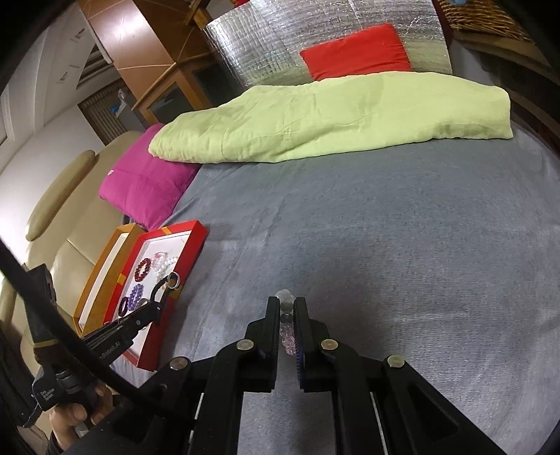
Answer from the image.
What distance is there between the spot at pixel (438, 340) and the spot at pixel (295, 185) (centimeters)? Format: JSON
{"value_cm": 30.0}
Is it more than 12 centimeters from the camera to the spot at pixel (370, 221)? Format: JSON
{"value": true}
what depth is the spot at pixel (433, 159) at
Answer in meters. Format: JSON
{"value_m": 0.252}
